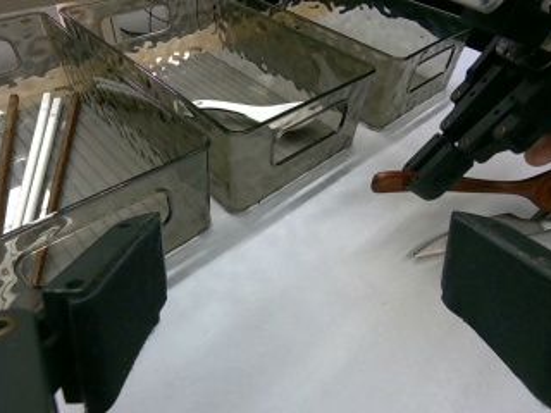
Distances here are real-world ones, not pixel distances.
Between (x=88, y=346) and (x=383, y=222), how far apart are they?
258 millimetres

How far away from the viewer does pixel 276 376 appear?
207 mm

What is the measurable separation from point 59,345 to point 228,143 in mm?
185

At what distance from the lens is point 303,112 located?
26.4cm

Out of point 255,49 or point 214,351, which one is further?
point 255,49

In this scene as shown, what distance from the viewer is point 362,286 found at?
0.829 feet

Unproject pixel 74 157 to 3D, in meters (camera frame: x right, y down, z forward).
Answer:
(-0.170, -0.042, 0.316)

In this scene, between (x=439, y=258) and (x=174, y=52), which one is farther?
(x=174, y=52)

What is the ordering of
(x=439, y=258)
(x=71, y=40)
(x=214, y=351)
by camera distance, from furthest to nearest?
(x=71, y=40), (x=439, y=258), (x=214, y=351)

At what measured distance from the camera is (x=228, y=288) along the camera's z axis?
243 millimetres

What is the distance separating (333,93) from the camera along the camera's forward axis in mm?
277

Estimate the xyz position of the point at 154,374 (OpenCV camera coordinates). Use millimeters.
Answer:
(-66, 92, 202)

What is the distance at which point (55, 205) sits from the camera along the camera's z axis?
275mm

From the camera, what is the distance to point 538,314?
67 millimetres

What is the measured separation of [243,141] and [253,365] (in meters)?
0.134

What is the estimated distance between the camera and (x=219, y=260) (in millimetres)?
257

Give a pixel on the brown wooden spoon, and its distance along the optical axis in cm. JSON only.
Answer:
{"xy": [512, 184], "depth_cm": 26.2}

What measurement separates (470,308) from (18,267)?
0.191 meters
